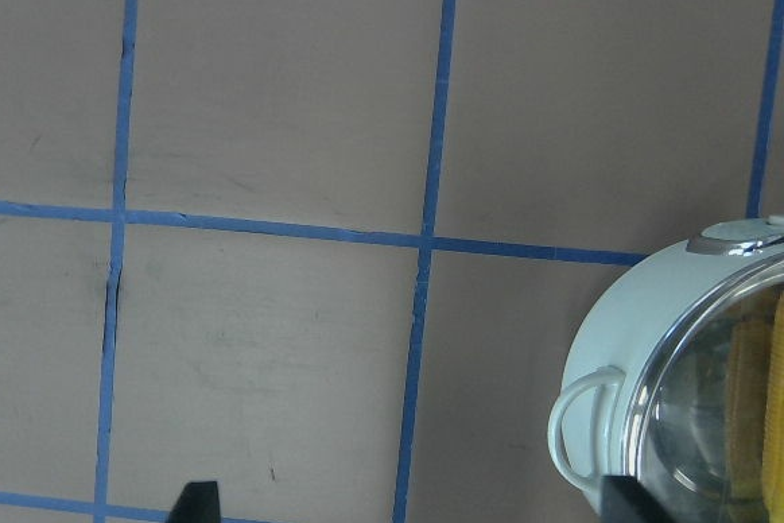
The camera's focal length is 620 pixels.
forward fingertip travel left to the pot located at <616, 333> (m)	0.229
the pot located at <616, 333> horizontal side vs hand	right
